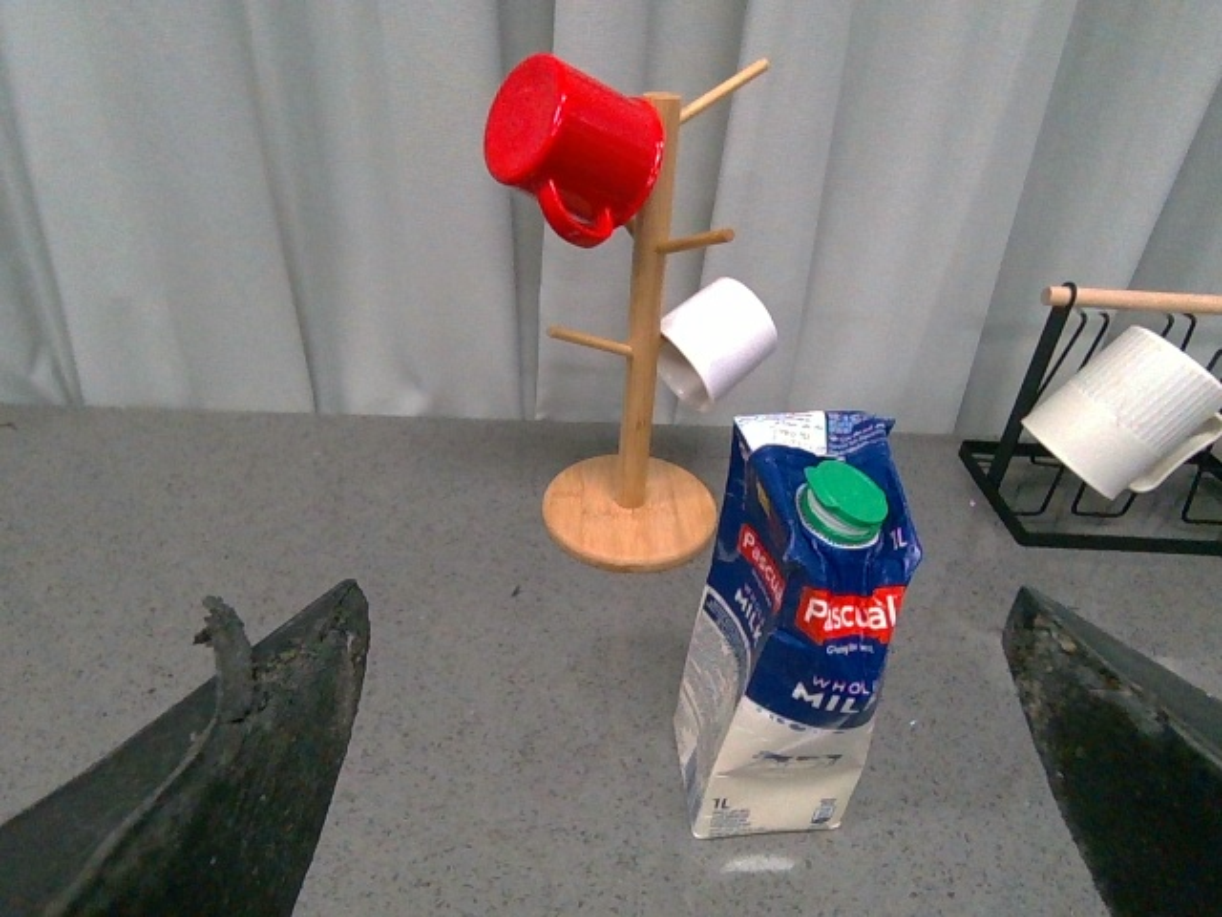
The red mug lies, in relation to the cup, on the left side of it in the image.
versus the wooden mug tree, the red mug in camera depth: closer
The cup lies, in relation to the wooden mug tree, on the right side of it in the image.
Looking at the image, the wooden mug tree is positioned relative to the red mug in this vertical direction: down.
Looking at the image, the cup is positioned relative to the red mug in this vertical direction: down.
